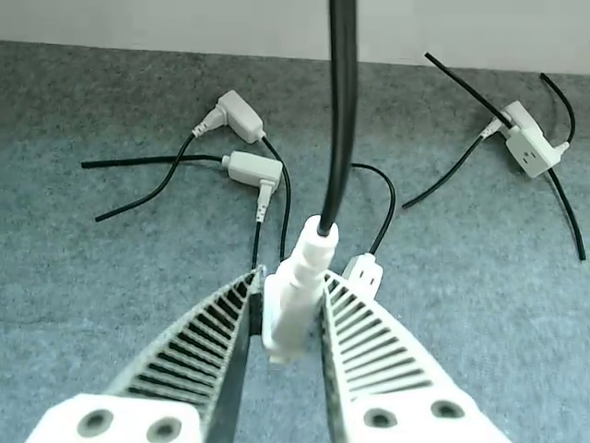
> Taking 20 centimeters as the threshold, is the white outlet socket seen at (364,273) beyond it from the camera?
yes
> What's the range from the camera to the white two-prong plug seen at (293,293)? Report lengths in centimeters.
Relative to the camera, the white two-prong plug seen at (293,293) sits at a depth of 11.4 centimeters.
> Give an estimate of the distance between the white outlet socket seen at (364,273) and the white two-prong plug seen at (293,293). Report lengths in centimeters.
As the crow flies, the white outlet socket seen at (364,273) to the white two-prong plug seen at (293,293) is 26.4 centimeters.
> depth from camera for the surface at (364,239)
Report lengths in centimeters.
Along the camera's viewing axis, the surface at (364,239) is 39.9 centimeters out.
> The surface at (508,378): more than 25 centimeters from the lens or not?
yes
> Tell me the distance from the viewpoint to the surface at (560,197). Report lengths in centimeters.
In camera coordinates, the surface at (560,197) has a depth of 44.7 centimeters.
> what depth is the surface at (552,128) at
Report lengths in centimeters.
The camera depth at the surface at (552,128) is 48.1 centimeters.
